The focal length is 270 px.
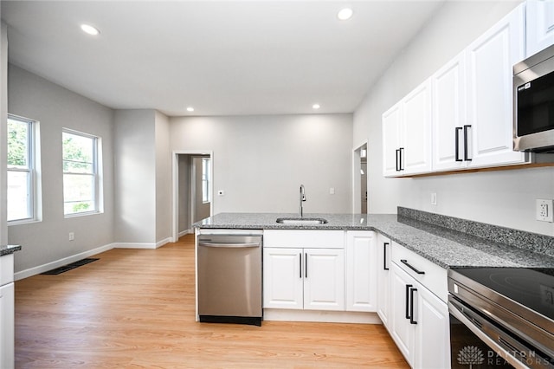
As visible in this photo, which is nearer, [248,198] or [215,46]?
[215,46]

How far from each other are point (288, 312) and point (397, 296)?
106 centimetres

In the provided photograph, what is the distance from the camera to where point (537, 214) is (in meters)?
1.37

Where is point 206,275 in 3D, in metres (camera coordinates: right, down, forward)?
(-0.64, 0.82, 2.41)

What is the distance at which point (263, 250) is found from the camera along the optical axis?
2416mm

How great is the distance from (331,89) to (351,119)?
158cm

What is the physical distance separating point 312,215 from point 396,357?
1.54 meters

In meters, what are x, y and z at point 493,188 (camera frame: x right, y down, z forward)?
(1.36, 0.02, 1.68)

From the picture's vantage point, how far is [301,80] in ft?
13.1

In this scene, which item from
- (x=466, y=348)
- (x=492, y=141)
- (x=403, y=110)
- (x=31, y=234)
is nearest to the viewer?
(x=466, y=348)

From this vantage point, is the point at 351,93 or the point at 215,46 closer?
the point at 215,46

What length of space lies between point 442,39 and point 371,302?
2.33 m

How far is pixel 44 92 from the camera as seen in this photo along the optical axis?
3947mm

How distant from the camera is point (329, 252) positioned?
2.37m

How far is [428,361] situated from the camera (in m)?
1.39

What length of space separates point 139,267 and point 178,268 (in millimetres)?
629

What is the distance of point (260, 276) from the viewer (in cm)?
239

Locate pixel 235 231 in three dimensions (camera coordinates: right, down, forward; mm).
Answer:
(-385, 433, 2447)

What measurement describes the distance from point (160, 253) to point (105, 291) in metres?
1.83

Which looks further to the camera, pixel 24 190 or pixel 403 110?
pixel 24 190

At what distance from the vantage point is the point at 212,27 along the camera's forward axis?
262cm

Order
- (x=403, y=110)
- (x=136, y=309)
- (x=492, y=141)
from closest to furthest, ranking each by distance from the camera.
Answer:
(x=492, y=141)
(x=403, y=110)
(x=136, y=309)

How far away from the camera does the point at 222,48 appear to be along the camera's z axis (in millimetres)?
3049
